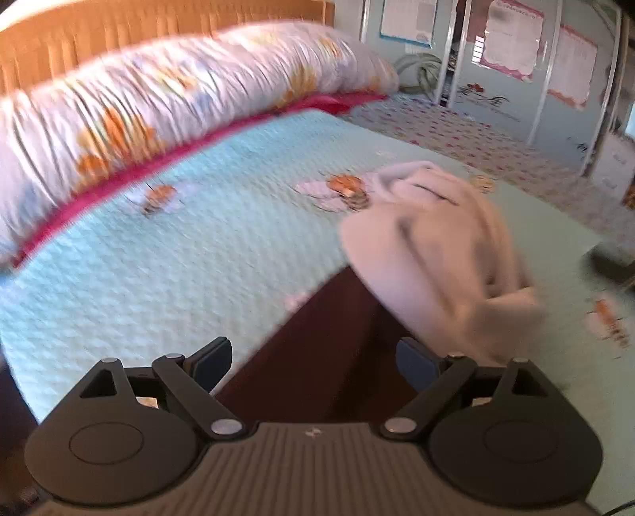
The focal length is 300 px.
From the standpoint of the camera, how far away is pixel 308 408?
0.212 m

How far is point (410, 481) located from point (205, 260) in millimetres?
347

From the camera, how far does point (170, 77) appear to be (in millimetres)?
426

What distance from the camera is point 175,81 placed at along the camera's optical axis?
0.432 meters

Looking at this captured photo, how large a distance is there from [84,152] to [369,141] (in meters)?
0.557

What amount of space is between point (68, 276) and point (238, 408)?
0.329 metres

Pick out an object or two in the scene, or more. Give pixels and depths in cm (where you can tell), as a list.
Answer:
- rolled white floral quilt (158, 103): 41.8 cm
- crumpled pale pink fleece garment (436, 246)
- dark maroon garment (329, 337): 25.2 cm
- orange wooden headboard (118, 35)

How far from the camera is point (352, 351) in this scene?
0.802ft

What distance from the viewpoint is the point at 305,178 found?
484mm

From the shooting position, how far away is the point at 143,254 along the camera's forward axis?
35.3 cm

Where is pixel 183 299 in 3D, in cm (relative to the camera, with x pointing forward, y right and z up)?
(30.7, -14.5, -3.5)

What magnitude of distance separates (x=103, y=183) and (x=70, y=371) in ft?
1.036

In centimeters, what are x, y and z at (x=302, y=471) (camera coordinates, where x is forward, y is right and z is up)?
(4.7, -0.2, -3.9)

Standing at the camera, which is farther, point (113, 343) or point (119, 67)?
point (119, 67)

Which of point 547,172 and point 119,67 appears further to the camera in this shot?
point 547,172

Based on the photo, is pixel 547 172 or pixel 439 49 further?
pixel 439 49

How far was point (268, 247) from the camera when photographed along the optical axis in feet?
1.219

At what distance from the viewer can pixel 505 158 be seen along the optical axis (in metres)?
0.623
